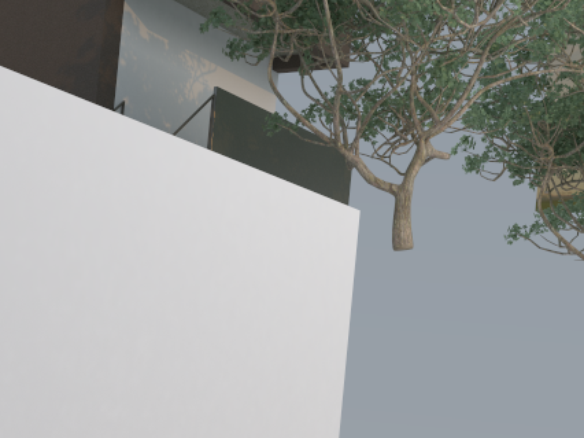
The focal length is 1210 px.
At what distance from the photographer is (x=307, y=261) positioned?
317 inches

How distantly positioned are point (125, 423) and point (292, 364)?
72.1 inches

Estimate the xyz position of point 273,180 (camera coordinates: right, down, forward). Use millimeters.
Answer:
(-121, -234, 7643)

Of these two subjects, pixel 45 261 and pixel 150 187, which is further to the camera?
pixel 150 187

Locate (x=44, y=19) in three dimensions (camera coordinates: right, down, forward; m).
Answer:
(-2.66, -2.14, 13.11)

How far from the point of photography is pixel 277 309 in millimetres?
7705

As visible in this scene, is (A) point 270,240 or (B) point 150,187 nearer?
(B) point 150,187

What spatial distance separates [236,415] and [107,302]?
58.6 inches

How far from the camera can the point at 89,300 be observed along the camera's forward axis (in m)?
6.02

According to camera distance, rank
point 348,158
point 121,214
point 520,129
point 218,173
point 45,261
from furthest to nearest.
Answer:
point 520,129 → point 348,158 → point 218,173 → point 121,214 → point 45,261

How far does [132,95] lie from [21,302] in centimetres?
778

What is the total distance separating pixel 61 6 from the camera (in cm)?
1303

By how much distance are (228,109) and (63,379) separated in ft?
23.3

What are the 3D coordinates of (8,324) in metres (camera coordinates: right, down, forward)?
(-1.31, 0.48, 5.49)

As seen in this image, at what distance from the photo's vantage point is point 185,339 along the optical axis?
679 centimetres

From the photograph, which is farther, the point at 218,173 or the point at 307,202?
the point at 307,202

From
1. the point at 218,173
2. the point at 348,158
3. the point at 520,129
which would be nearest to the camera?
the point at 218,173

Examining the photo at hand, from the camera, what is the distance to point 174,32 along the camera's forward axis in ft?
45.4

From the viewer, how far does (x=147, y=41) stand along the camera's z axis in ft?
43.9

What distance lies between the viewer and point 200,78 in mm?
14322

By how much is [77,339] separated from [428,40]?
207 inches

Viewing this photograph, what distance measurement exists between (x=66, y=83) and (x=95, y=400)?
7.29m

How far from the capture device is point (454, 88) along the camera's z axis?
11391mm
